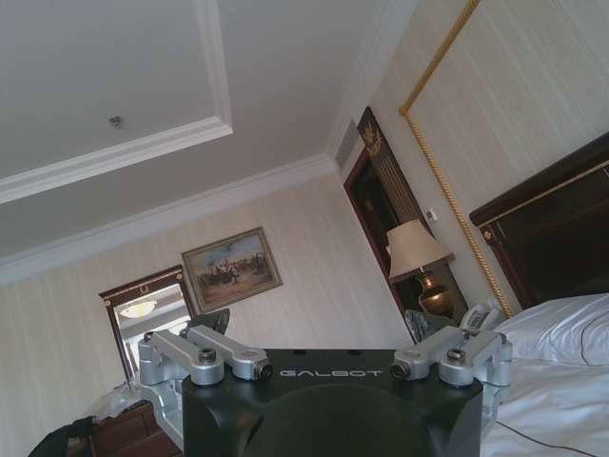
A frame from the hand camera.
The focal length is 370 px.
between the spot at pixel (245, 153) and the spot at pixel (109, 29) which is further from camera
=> The spot at pixel (245, 153), by depth.
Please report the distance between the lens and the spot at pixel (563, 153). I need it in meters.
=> 1.43 meters from the camera.
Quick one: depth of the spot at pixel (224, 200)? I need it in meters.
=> 3.74 meters, roughly.
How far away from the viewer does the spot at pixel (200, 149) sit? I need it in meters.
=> I'd say 2.92 meters.
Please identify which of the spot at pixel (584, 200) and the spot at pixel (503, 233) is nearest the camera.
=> It looks like the spot at pixel (584, 200) is nearer.
